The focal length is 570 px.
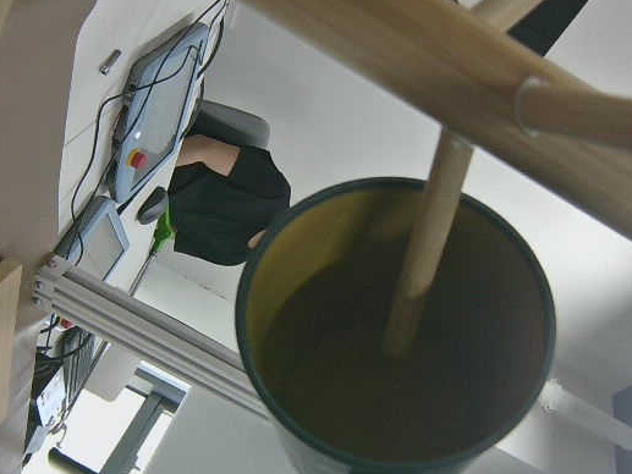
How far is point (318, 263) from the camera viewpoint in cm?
17.0

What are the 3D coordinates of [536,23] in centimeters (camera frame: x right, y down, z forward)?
(34.6, -33.6, 89.4)

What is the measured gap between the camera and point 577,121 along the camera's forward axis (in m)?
0.110

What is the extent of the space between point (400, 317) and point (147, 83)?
0.791 m

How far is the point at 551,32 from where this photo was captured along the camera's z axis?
0.896m

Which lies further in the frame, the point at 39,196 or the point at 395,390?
the point at 39,196

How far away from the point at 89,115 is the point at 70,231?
9.21 inches

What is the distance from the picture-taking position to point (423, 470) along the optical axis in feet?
0.387

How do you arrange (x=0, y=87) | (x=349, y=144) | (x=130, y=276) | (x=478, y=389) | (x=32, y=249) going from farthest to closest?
1. (x=349, y=144)
2. (x=130, y=276)
3. (x=32, y=249)
4. (x=0, y=87)
5. (x=478, y=389)

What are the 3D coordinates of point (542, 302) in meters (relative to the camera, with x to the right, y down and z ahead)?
(0.058, 0.017, 0.144)

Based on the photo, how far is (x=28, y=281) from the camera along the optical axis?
0.597m

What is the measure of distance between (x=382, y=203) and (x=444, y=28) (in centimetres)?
5.3

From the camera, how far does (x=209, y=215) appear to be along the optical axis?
1.915m

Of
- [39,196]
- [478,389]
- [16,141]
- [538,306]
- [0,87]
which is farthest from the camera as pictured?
[39,196]

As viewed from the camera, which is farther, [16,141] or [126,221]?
[126,221]

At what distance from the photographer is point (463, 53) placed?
12.4 cm

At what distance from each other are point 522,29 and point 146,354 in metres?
0.746

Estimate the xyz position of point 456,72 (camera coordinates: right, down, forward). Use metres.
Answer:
(0.031, -0.036, 0.125)

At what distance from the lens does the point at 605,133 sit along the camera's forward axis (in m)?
0.104

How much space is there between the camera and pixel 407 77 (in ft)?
0.424

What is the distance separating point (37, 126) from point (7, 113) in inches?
1.90

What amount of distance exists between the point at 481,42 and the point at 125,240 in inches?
45.93
